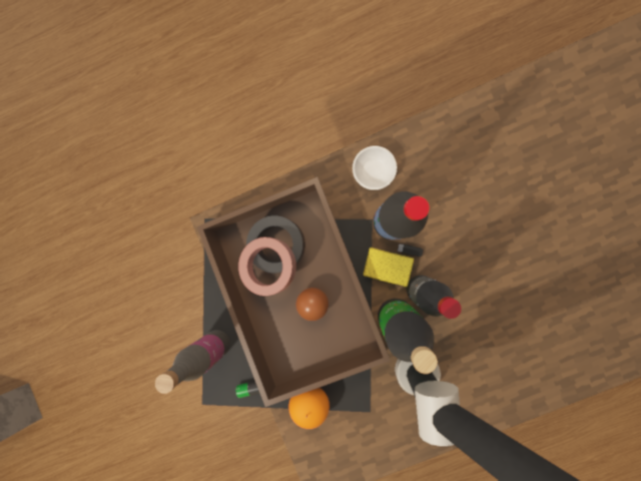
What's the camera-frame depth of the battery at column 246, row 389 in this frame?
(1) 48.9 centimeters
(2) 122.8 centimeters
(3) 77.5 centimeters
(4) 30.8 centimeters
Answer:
3
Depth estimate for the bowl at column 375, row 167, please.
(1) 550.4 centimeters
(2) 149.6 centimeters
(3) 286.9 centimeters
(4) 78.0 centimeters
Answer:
4
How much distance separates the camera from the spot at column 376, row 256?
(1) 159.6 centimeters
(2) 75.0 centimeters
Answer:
2
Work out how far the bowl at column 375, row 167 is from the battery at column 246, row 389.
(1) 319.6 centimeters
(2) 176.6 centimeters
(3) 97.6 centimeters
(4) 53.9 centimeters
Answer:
4
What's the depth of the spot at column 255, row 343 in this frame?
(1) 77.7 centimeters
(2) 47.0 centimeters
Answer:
1
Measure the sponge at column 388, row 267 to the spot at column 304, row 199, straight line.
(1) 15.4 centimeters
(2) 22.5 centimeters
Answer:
2
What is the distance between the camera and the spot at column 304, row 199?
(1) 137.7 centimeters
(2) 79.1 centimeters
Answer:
2
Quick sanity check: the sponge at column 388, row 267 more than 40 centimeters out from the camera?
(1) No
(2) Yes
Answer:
2
